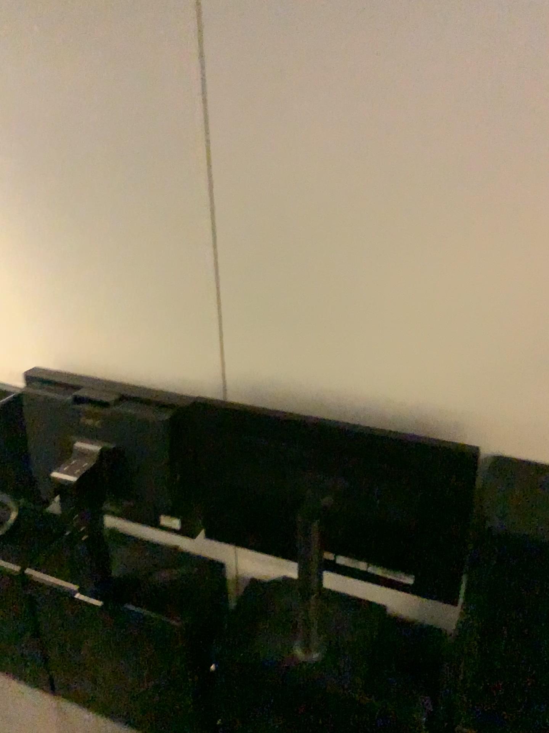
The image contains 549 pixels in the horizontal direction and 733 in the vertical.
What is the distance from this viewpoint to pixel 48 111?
1.21 metres

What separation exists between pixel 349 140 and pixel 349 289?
253 millimetres

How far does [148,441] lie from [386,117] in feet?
2.57

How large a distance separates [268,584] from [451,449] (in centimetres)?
61

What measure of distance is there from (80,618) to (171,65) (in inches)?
53.1

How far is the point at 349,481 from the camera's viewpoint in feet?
3.69

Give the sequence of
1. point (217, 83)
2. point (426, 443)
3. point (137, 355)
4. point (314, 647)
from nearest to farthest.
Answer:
point (217, 83), point (426, 443), point (314, 647), point (137, 355)

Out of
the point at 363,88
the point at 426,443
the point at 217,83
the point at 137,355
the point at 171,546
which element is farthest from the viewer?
the point at 171,546

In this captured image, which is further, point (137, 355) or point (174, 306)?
point (137, 355)

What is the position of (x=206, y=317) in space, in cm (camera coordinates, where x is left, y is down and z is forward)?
(14, -8, 124)

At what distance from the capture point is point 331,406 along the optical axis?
121cm

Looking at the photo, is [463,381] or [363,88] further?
[463,381]

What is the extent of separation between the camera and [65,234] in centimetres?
132

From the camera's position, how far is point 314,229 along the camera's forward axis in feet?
3.53

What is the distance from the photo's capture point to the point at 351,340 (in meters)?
1.13

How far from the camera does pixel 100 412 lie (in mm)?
1329

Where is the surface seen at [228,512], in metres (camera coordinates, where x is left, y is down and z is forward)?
(0.10, 0.33, 1.32)

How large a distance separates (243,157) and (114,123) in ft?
0.90

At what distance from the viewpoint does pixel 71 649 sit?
1.68 meters

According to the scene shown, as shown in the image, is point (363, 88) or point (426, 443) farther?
point (426, 443)

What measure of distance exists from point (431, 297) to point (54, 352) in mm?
924

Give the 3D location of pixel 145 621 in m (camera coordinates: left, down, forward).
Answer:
(0.30, 0.62, 1.44)

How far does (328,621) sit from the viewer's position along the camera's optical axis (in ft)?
4.16
